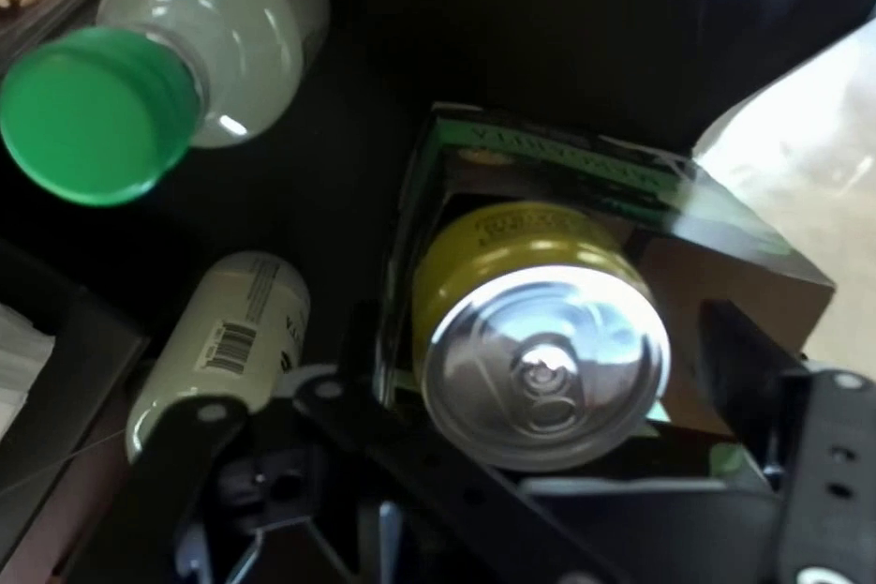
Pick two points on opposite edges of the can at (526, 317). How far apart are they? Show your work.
Physical span ≈ 6.3 cm
Opposite edges: (487, 206), (579, 463)
Span in pixels = √((579 - 487)² + (463 - 206)²) = 273 px
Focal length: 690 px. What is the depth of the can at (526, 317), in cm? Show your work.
Distance = focal length · physical span / span in pixels = 690 · 6.3 / 273 = 15.9 cm
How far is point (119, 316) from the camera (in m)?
0.261
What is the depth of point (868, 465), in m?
0.090
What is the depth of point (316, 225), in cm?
29.2
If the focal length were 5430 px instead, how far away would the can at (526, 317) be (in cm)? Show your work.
Distance = focal length · physical span / span in pixels = 5430 · 6.3 / 273 = 125.3 cm
